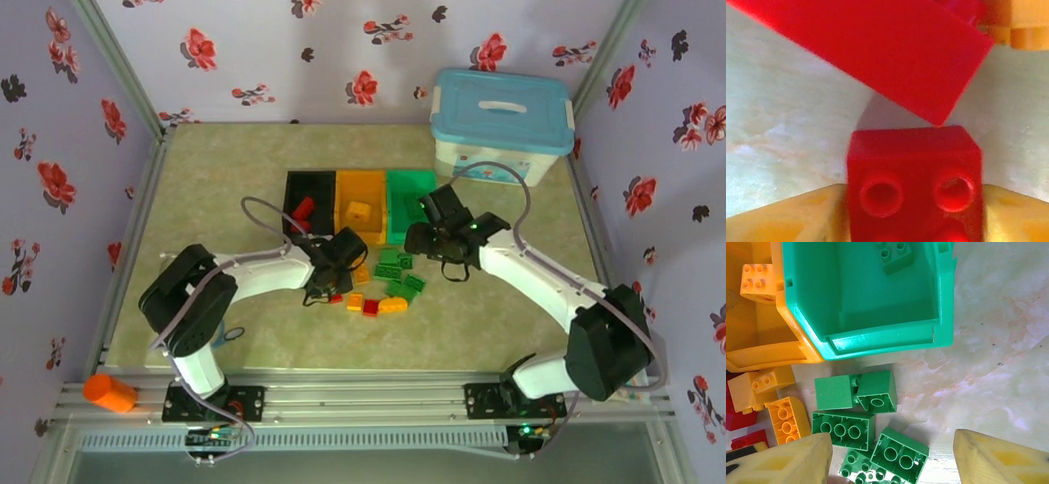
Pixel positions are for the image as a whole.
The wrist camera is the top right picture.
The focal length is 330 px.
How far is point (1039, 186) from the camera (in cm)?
10.0
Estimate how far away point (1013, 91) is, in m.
0.094
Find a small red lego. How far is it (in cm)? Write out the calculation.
Pixel: (916, 228)
Edge pixels: (847, 202), (983, 202)
Apparent size = 983 - 847 = 136 px
Physical size ≈ 3.1 cm
Depth = focal length · physical size / apparent size = 330 · 3.1 / 136 = 7.5 cm
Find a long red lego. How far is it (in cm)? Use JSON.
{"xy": [807, 2], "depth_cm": 5.6}
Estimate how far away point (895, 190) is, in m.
0.073
